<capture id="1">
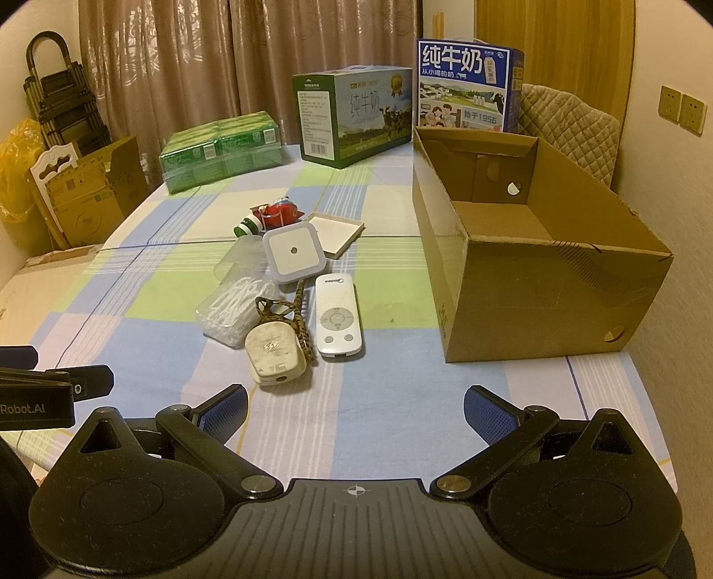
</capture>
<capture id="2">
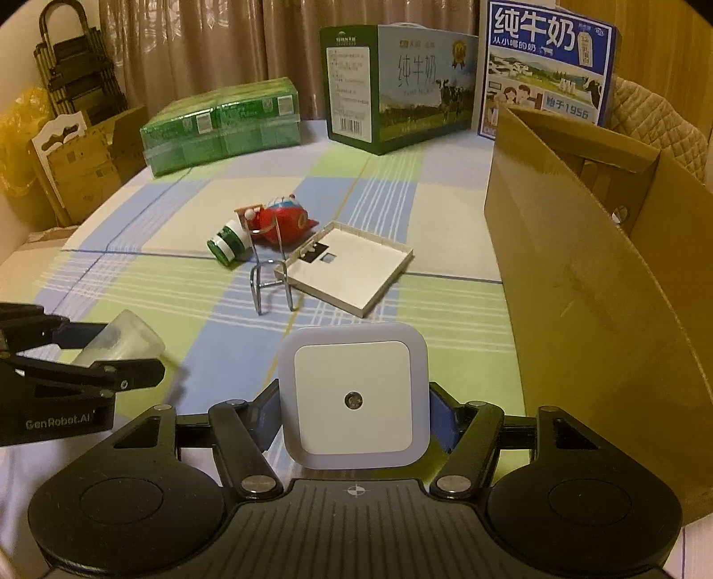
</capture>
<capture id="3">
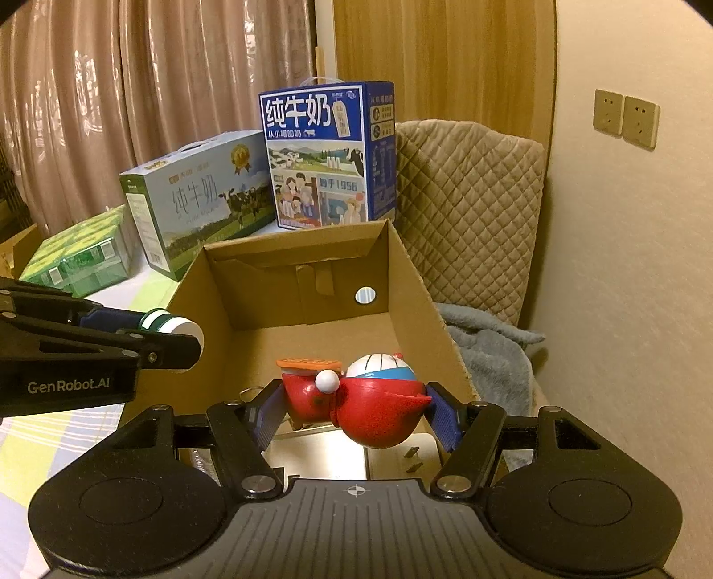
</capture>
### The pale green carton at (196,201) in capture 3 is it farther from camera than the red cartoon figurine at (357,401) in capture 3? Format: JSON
{"value": true}

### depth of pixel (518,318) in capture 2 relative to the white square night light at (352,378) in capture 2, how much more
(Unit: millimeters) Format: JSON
{"value_mm": 93}

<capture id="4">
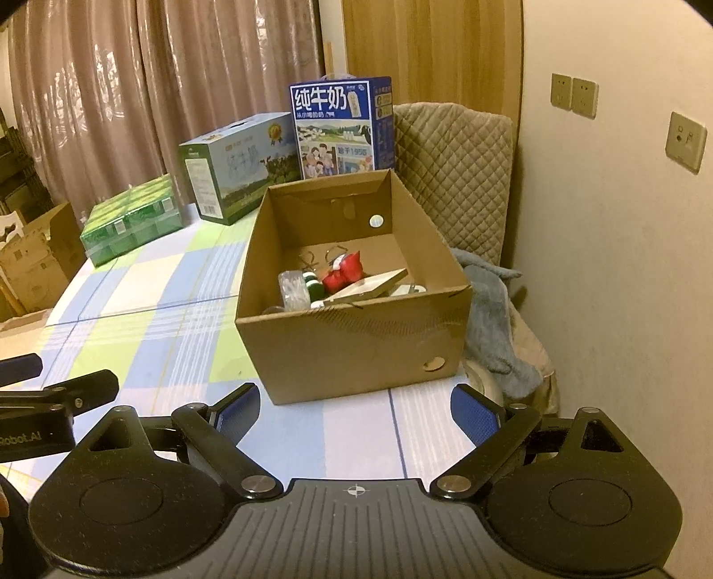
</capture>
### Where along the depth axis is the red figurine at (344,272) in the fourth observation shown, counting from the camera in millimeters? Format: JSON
{"value_mm": 475}

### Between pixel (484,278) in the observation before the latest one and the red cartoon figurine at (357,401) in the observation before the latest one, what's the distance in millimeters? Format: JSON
{"value_mm": 683}

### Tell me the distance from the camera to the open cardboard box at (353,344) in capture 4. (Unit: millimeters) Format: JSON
{"value_mm": 305}

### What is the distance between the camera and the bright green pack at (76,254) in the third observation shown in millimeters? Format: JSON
{"value_mm": 458}

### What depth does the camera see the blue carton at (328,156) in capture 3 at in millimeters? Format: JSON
{"value_mm": 498}

